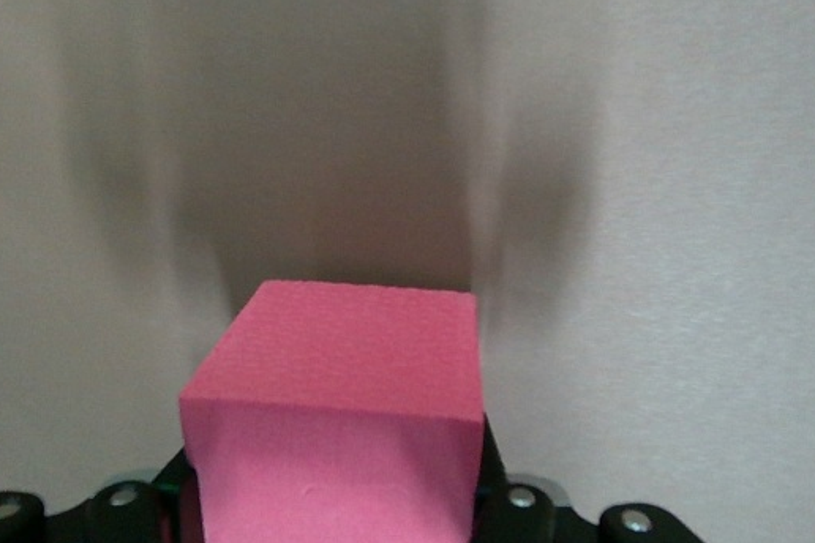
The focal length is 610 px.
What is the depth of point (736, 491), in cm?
17.1
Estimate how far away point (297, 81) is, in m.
0.17
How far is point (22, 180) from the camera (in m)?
0.19
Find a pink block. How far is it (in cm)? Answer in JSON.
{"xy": [335, 406], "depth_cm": 11.5}
